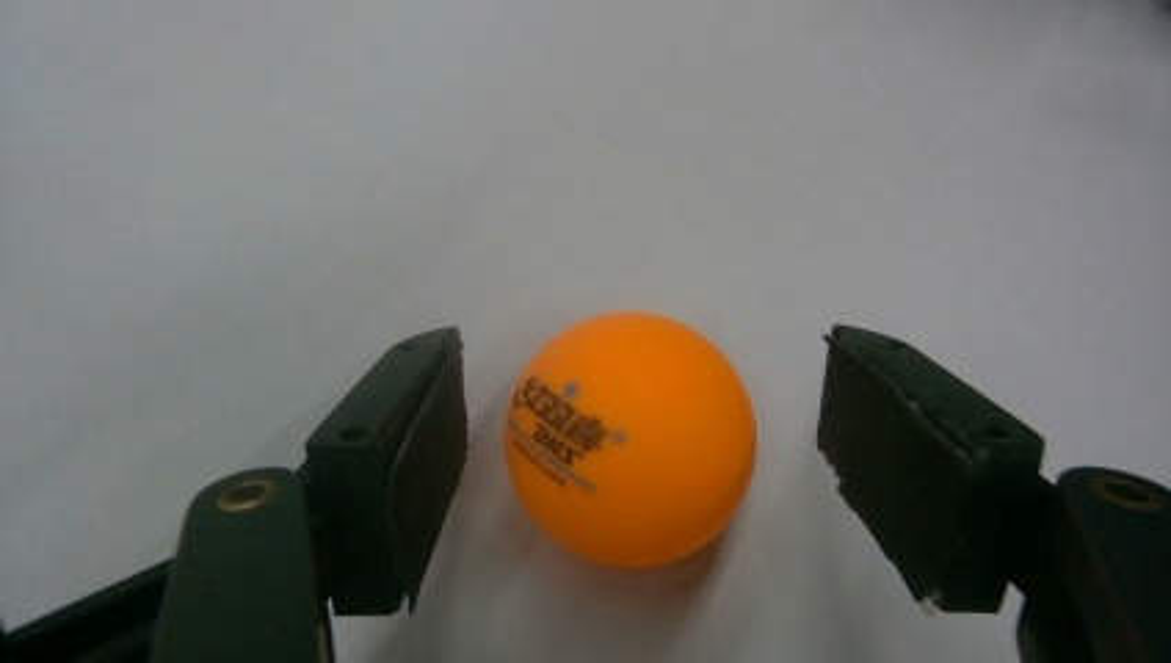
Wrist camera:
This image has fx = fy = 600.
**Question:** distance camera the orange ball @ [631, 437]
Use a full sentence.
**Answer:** The distance between the lens and the orange ball @ [631, 437] is 79 mm.

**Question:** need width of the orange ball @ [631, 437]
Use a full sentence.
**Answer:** The breadth of the orange ball @ [631, 437] is about 38 mm.

